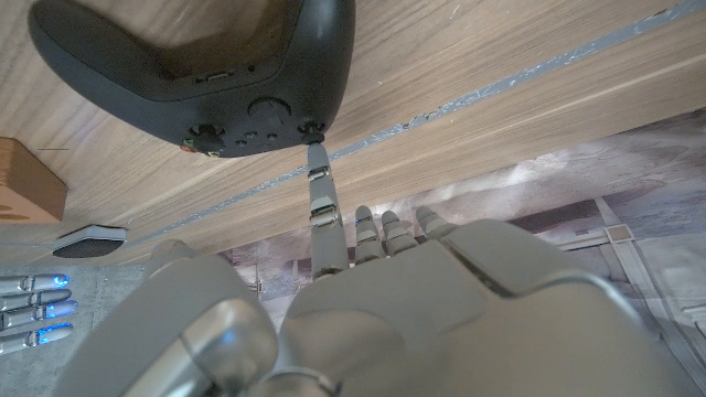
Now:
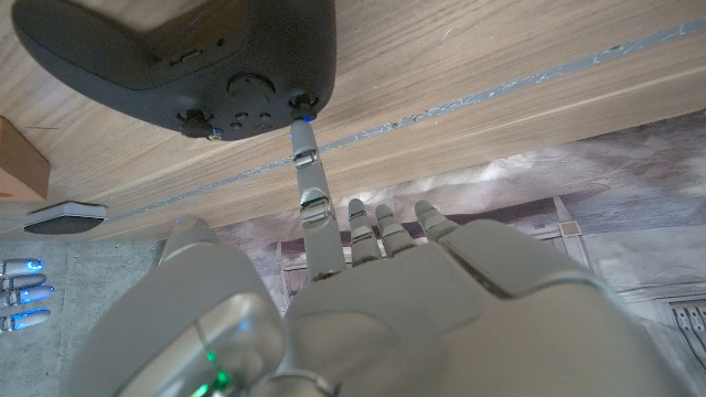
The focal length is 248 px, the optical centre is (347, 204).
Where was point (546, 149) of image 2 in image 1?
[581, 145]
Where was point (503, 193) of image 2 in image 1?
[534, 197]
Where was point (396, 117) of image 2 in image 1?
[407, 116]
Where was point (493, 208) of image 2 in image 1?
[524, 215]
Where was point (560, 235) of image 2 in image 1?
[608, 241]
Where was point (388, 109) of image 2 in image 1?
[397, 108]
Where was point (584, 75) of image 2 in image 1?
[623, 51]
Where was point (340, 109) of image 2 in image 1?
[345, 111]
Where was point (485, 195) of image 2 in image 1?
[514, 201]
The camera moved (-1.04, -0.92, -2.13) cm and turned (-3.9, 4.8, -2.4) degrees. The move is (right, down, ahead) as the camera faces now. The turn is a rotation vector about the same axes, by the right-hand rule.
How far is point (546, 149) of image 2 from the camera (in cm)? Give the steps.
In image 1: (581, 145)
Lens distortion: small
Without the rotation = (581, 145) rotated by (3.9, -4.8, 2.4) degrees = (550, 141)
Parallax in y = 141 - 149 = -8 px, too small to triangulate
Depth ≈ 46.3 cm
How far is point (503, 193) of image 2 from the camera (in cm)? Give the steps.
In image 1: (534, 197)
Lens distortion: small
Without the rotation = (534, 197) rotated by (3.9, -4.8, 2.4) degrees = (504, 188)
Parallax in y = 188 - 193 = -5 px, too small to triangulate
Depth ≈ 48.5 cm
